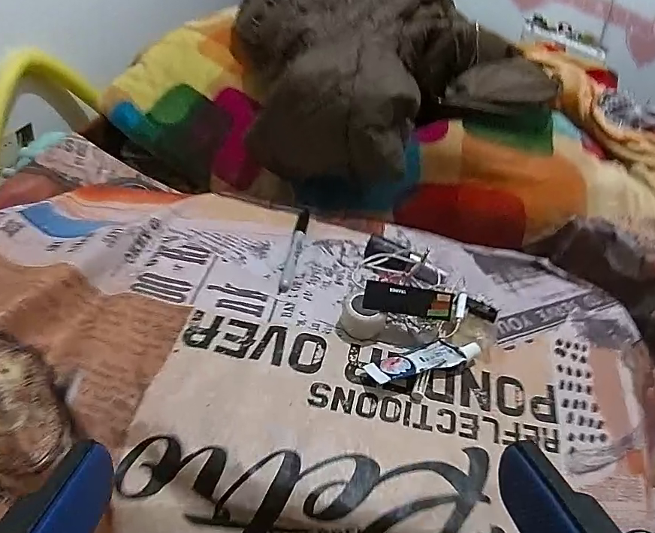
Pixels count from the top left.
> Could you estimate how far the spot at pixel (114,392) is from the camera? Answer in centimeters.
32.0 centimeters
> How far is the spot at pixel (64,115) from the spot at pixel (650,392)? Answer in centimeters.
162.6 centimeters
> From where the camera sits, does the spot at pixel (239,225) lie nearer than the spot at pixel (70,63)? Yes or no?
Yes
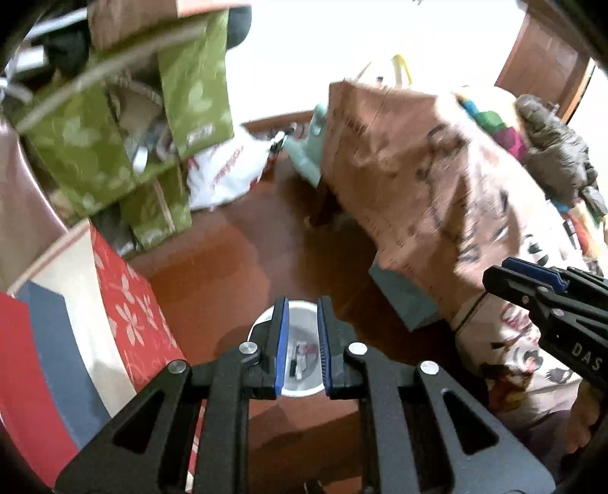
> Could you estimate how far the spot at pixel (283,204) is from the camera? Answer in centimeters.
79.9 centimeters
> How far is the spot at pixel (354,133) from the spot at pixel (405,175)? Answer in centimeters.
13.0 centimeters
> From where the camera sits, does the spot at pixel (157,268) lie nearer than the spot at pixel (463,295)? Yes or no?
No
